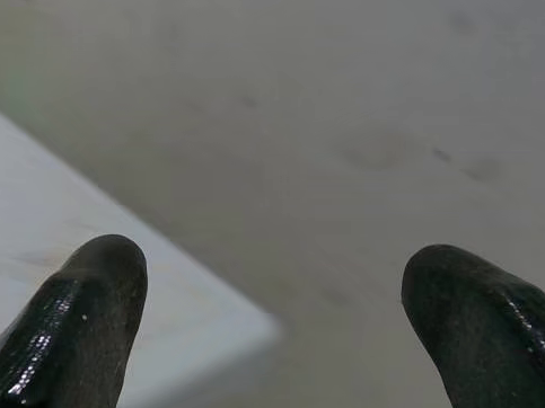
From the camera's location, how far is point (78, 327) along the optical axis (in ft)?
0.21

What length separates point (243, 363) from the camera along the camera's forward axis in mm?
247

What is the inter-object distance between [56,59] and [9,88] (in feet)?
0.50

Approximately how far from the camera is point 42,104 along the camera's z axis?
852 mm

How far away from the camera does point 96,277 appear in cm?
7.4

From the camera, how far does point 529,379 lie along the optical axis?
6.5cm

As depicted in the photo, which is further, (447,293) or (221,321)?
(221,321)

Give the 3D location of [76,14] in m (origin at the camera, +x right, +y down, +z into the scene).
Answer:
(-0.355, -0.343, 0.813)

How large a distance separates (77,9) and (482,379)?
0.91m

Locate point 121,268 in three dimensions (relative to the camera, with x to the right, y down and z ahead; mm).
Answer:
(-29, 12, 85)

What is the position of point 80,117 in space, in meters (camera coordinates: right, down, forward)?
(-0.349, -0.156, 0.814)

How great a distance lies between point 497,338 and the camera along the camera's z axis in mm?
72

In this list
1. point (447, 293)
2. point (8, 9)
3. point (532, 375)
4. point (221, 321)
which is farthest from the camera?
point (8, 9)

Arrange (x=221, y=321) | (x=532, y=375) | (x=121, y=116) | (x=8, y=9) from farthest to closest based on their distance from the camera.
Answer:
(x=8, y=9) > (x=121, y=116) > (x=221, y=321) > (x=532, y=375)

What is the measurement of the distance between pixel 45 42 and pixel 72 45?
73 millimetres

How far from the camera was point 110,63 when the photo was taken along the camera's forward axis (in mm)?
791

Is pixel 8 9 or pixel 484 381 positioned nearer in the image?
pixel 484 381

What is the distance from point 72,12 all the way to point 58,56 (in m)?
0.08

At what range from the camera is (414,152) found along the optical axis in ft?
1.54

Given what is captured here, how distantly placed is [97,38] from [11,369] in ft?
2.79

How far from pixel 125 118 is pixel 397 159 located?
50.1 centimetres

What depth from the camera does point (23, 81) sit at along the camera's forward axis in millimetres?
877

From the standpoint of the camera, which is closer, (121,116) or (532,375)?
(532,375)
